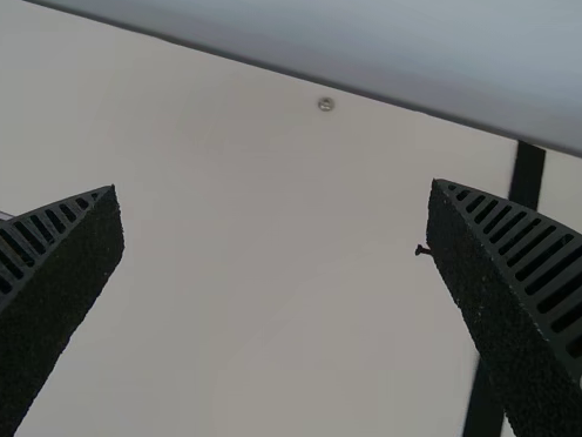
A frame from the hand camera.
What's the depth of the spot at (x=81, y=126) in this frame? 40.0cm.
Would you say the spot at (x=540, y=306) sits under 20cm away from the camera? Yes.
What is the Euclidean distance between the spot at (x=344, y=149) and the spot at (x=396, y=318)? 14.3cm.
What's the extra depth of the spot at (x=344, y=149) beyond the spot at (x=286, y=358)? 5.9cm.
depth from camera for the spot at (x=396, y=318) 33.1cm.
